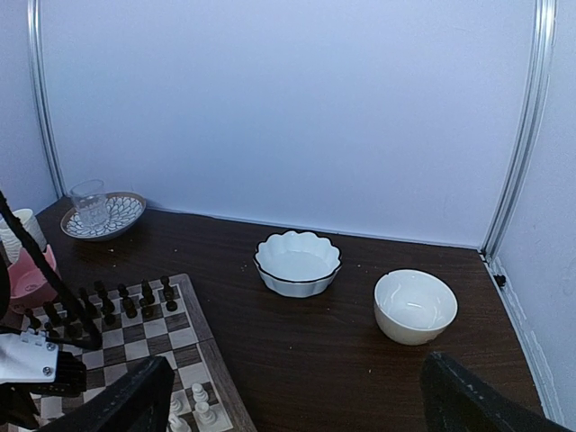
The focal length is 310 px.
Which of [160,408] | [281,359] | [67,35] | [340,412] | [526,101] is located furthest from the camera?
[67,35]

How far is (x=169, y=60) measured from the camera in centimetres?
55.1

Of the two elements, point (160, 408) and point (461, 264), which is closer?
point (160, 408)

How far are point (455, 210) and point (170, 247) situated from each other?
0.587m

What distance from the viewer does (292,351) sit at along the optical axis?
36.7cm

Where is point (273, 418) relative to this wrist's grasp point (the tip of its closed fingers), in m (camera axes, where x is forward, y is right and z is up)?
(0.189, -0.022, -0.170)

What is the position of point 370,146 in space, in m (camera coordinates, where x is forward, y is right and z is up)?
(0.564, 0.150, 0.128)

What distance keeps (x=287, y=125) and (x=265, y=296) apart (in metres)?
0.321

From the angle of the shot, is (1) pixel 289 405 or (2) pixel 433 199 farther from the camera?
(2) pixel 433 199

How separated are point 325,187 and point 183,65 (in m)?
0.392

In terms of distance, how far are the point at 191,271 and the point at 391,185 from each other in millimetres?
413

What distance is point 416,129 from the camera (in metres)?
0.531

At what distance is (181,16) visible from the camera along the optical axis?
0.505 m

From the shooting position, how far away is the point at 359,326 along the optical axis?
1.341 feet

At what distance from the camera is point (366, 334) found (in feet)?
1.295

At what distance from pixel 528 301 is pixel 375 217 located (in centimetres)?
36.3

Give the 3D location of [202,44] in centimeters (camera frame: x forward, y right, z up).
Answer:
(52.7, -17.7, 33.5)

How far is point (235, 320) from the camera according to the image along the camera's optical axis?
1.343 ft

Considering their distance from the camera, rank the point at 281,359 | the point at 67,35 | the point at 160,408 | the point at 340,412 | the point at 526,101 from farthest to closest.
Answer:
the point at 67,35, the point at 526,101, the point at 281,359, the point at 340,412, the point at 160,408

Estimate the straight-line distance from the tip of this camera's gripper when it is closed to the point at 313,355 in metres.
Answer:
0.301

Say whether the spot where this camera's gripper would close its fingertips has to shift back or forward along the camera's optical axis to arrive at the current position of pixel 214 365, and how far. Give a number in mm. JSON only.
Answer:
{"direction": "forward", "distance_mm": 221}

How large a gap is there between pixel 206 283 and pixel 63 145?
2.108 feet

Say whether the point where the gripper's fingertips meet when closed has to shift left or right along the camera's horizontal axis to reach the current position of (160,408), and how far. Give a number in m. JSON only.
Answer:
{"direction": "left", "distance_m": 0.048}

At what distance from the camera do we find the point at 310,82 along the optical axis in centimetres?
53.0

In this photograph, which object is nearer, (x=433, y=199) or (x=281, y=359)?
(x=281, y=359)

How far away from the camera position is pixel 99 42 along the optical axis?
0.549 m

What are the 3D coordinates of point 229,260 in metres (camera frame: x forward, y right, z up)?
(0.532, -0.111, -0.084)
